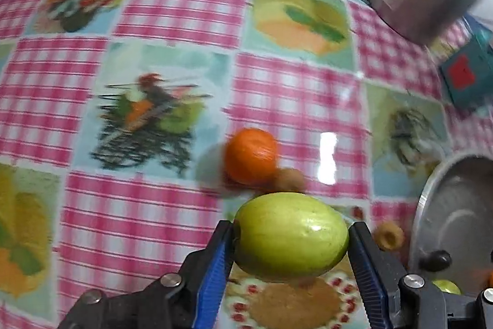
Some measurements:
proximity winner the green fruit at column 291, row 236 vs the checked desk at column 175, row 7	the green fruit
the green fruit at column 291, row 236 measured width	0.048 m
